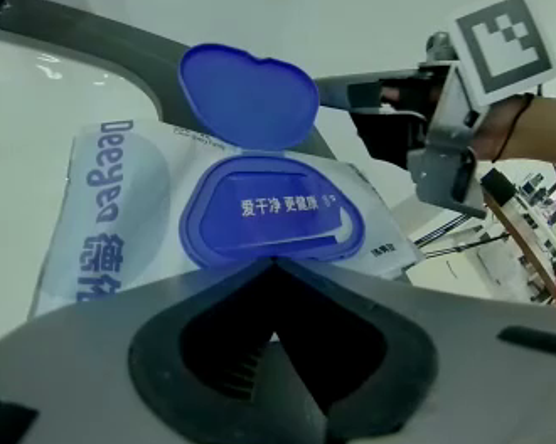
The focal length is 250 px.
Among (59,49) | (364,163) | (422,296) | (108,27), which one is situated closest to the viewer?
(422,296)

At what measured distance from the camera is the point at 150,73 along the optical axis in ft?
0.660

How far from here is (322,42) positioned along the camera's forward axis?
1.010 feet

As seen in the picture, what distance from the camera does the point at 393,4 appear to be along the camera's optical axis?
26.9 centimetres

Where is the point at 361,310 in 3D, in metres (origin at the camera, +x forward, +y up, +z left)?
(0.076, -0.027, -0.024)

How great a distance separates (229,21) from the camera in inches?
9.68

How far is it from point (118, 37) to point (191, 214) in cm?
23.9

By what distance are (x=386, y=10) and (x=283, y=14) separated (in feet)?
0.557

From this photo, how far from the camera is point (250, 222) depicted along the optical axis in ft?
0.444

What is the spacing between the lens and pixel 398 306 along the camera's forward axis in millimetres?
77

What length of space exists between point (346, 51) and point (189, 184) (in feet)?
1.156

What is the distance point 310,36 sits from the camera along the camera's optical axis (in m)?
0.293

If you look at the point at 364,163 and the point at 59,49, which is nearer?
the point at 59,49

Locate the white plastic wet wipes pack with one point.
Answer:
[105, 212]

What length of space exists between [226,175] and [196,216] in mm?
28

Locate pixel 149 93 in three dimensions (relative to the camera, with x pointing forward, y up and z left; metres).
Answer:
(0.189, 0.109, 0.117)

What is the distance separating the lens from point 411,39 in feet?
1.093

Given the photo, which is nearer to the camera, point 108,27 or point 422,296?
point 422,296
